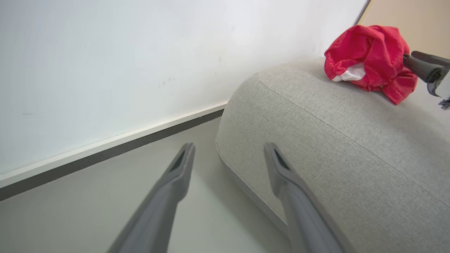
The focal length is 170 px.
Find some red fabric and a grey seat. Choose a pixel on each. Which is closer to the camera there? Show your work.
Red fabric: pixel (372, 45), depth ≈ 28.7 cm
Grey seat: pixel (364, 146), depth ≈ 25.1 cm
Compare the depths: 25.1 < 28.7
Closer to the camera: grey seat
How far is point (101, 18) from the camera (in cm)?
30.2
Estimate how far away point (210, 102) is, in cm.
68.0
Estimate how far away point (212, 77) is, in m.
0.598
